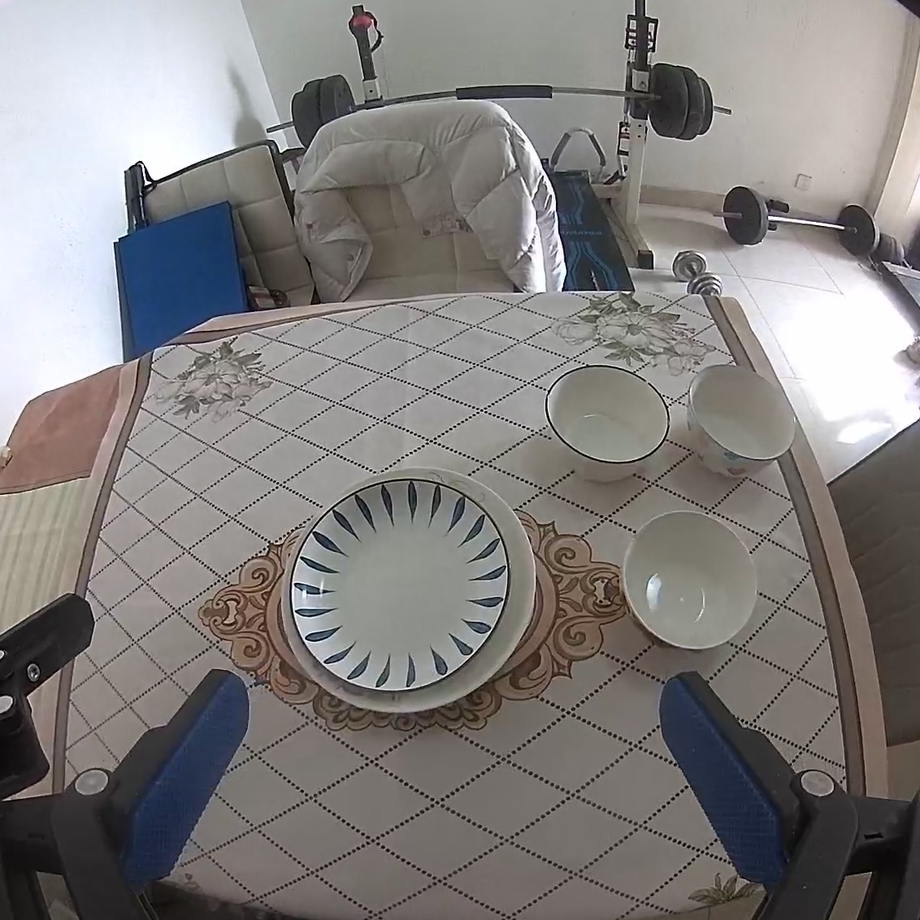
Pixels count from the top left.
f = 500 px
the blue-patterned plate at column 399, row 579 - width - 18.1 centimeters
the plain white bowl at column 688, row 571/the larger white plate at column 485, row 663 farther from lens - the plain white bowl
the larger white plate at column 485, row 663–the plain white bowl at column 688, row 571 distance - 20.0 centimeters
